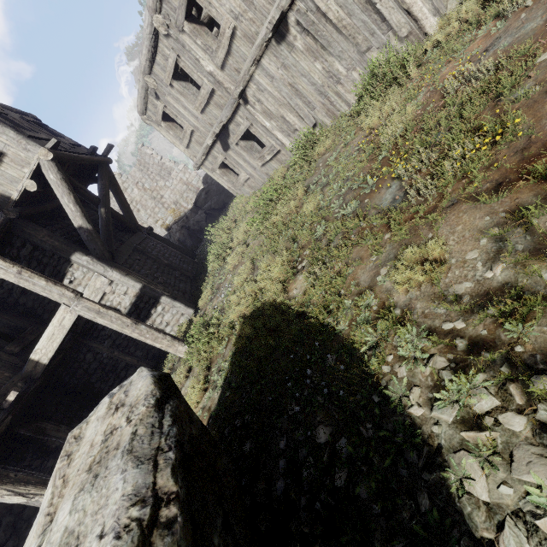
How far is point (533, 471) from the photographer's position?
1.44 meters

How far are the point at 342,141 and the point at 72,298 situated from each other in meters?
7.51

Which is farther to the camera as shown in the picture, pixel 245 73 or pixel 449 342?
pixel 245 73

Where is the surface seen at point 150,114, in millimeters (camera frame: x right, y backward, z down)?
(-4908, -10945, -6379)

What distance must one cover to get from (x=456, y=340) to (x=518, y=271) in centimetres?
68

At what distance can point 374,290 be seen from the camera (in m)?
3.06

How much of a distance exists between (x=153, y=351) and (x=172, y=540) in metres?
9.90

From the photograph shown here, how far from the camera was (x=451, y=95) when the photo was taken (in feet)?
12.8

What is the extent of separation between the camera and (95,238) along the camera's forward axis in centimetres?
841

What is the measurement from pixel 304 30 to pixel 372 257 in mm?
5984

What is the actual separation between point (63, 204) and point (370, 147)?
8.40 meters

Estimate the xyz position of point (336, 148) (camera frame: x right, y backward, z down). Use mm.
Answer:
(1529, -6656, -3047)

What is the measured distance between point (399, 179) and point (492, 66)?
162 centimetres

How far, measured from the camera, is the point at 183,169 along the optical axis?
2439 centimetres

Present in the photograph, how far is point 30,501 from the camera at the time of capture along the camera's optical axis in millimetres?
5160

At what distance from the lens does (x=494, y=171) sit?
266 cm

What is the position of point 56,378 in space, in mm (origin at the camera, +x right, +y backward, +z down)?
(-7427, -9375, 3589)

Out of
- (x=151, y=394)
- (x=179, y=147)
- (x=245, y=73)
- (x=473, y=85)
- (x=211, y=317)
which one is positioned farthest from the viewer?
(x=179, y=147)

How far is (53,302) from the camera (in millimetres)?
8602

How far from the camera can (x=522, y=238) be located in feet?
6.98

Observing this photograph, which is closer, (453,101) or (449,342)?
(449,342)

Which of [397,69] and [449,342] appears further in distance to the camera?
[397,69]

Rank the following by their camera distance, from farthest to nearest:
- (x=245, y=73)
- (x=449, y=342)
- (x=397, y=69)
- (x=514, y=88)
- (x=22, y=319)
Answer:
(x=22, y=319), (x=245, y=73), (x=397, y=69), (x=514, y=88), (x=449, y=342)
